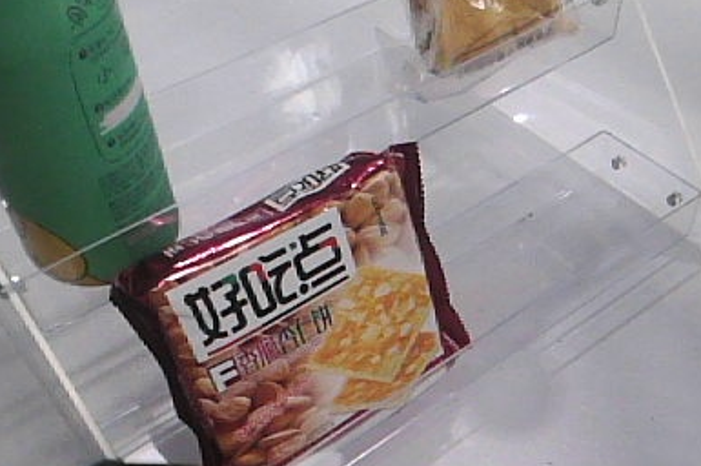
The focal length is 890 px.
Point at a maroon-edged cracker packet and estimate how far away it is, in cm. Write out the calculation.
Position in the image: (297, 317)
Opposite edges: (170, 388), (433, 250)
Size in the image = sqrt((433 - 170)**2 + (388 - 250)**2) = 297 px
True size ~ 13.5 cm
Depth = focal length * true size / size in the image = 890 * 13.5 / 297 = 40.5 cm
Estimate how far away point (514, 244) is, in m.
0.538
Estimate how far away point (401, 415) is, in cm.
45.8
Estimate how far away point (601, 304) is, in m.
0.504
